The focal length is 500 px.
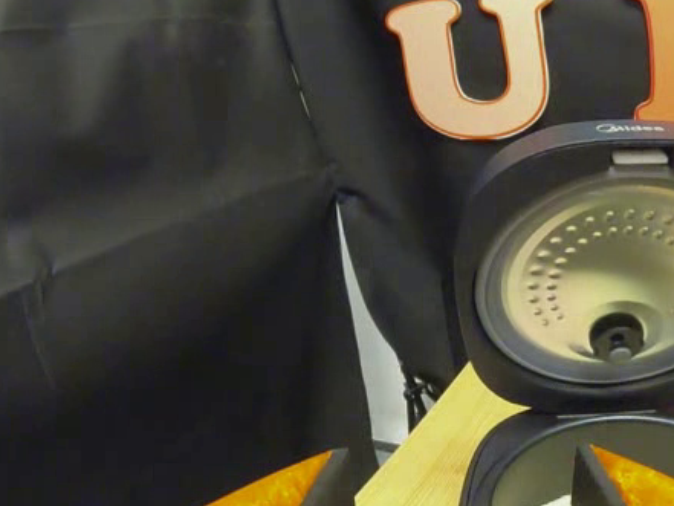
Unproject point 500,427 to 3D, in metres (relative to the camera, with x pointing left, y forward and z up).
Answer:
(-0.136, 0.381, -0.173)

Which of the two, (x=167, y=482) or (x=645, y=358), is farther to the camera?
(x=167, y=482)

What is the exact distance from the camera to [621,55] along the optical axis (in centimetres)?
61.6

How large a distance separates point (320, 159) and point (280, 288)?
348 millimetres

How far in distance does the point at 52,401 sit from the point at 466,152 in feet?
2.772

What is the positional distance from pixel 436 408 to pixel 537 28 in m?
0.729

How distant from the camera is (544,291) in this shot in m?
0.326

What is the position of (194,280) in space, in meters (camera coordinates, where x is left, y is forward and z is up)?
(0.237, 0.784, -0.049)

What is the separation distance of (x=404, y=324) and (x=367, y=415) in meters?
0.353

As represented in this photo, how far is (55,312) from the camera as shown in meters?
0.563

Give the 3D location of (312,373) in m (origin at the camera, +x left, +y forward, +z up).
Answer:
(0.064, 1.104, -0.314)

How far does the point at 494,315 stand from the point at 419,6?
78.1 cm

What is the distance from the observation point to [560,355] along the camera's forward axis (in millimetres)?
351

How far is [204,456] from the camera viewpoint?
2.571 feet

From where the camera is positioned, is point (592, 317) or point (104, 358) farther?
point (104, 358)

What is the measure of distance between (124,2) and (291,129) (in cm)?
48.4

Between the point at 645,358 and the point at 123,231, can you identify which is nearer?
the point at 645,358

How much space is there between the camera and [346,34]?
3.286 feet

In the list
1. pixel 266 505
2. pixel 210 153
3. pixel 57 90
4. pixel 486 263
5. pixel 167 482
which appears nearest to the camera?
pixel 266 505

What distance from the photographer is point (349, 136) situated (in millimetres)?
1090

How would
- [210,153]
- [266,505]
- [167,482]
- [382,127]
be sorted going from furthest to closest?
1. [382,127]
2. [210,153]
3. [167,482]
4. [266,505]

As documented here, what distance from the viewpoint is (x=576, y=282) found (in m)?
0.315

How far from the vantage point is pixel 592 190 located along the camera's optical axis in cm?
25.7
